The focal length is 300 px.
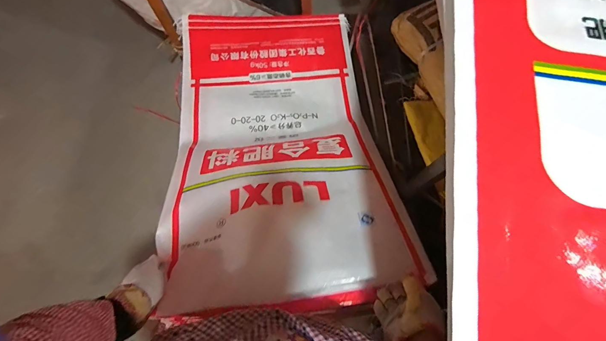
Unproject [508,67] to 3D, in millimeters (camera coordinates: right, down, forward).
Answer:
(213, -107, 307)

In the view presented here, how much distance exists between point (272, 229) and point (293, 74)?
61.7cm

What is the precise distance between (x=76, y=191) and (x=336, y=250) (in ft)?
3.610

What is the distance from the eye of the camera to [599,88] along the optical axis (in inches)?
11.60

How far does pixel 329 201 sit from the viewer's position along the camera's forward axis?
0.655 metres

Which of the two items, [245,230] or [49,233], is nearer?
[245,230]

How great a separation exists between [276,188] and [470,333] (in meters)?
0.487

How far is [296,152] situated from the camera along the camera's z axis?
31.37 inches

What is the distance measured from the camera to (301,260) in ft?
1.827

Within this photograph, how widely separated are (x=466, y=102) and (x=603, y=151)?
13.4 centimetres

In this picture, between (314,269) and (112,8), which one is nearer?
(314,269)

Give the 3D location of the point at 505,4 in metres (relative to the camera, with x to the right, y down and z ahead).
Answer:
(0.221, -0.181, 0.323)

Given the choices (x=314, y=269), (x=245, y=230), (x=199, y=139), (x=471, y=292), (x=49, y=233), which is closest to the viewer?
(x=471, y=292)

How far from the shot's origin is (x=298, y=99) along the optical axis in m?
0.991

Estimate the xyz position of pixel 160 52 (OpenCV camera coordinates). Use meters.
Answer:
(-0.599, -0.496, 1.252)

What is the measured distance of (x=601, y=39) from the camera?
0.316 meters

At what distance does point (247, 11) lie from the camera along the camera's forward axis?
111.9cm

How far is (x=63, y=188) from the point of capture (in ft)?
3.714

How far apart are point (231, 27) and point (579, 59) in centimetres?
99.0

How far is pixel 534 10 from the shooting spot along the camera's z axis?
1.049ft

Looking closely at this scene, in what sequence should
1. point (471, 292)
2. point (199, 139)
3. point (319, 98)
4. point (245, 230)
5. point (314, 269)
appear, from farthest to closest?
point (319, 98)
point (199, 139)
point (245, 230)
point (314, 269)
point (471, 292)

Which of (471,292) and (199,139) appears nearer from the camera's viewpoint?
(471,292)

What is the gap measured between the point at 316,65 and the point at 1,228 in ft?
4.189
